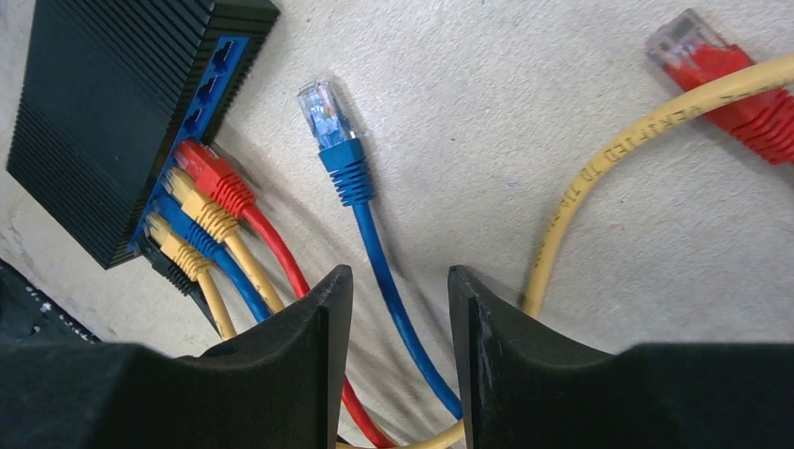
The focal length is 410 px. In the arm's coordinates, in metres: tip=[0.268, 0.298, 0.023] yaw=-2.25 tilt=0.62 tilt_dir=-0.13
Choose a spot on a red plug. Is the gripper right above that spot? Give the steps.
Red plug: pixel (690, 50)
Spot straight below the gripper: (404, 295)
Offset right in the picture ≈ 0.077 m
Offset up in the picture ≈ 0.081 m
Picture right, in the arm's axes = (cos(yaw), sin(yaw)) = (cos(-2.25), sin(-2.25)) = (-0.628, -0.778)
Picture up, in the arm's axes = (-sin(yaw), cos(yaw)) = (0.778, -0.628)
Move = offset right × picture right + offset up × picture up = 0.077 × (-0.628, -0.778) + 0.081 × (0.778, -0.628) = (0.015, -0.111) m
Goal = tip + move = (0.268, 0.298) + (0.015, -0.111) = (0.283, 0.187) m
Length of the move = √(0.015² + (-0.111)²) = 0.112 m
Lined up (within 0.02 m)? 0.112 ≥ 0.02, so no
